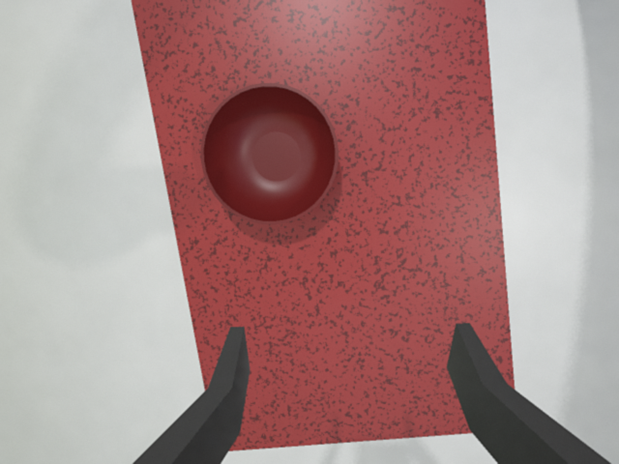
Input: Which of the spot at (468, 114) or the spot at (174, 350) is the shorter distance from the camera?
A. the spot at (174, 350)
B. the spot at (468, 114)
Output: B
Input: Along the viewing direction, how far away is the bowl at (269, 153)?
A. 43.2 centimeters
B. 60.8 centimeters
Output: A
Input: How far do you reckon the spot at (174, 350) is from the bowl at (269, 153)?
A. 12.2 centimeters
B. 25.5 centimeters
C. 53.4 centimeters
Output: B
